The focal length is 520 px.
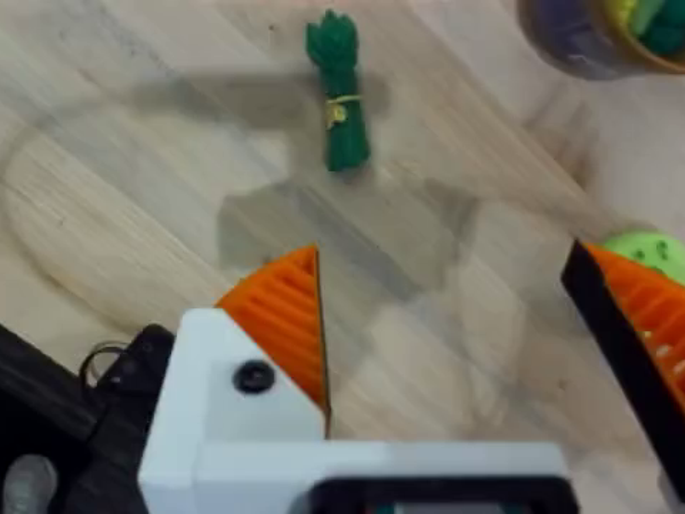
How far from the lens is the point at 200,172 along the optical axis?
14.59 inches

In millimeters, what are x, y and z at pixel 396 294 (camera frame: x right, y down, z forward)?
(42, 30, 413)

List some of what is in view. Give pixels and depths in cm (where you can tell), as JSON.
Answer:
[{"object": "disc", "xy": [652, 257]}, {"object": "bucket", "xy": [630, 40], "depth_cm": 30.4}, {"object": "vegetable", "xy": [338, 89], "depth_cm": 36.1}]

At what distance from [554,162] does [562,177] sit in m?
0.015

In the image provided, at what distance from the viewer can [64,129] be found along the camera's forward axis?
1.150 ft

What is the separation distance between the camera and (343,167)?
0.375 meters

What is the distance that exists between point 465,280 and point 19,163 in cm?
34.0

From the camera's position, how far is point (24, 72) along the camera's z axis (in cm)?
34.0

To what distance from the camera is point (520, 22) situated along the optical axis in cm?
39.2

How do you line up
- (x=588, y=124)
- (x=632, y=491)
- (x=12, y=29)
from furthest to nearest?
(x=632, y=491) → (x=588, y=124) → (x=12, y=29)

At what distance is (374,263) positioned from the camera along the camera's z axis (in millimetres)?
406

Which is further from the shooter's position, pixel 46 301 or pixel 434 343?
pixel 434 343

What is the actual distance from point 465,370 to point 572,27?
263 mm

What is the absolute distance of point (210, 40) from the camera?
14.05 inches

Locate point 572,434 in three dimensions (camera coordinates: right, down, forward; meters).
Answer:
(0.200, 0.155, 0.459)

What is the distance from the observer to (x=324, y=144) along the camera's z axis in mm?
381

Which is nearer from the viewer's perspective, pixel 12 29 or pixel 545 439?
pixel 12 29

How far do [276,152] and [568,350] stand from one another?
292 mm
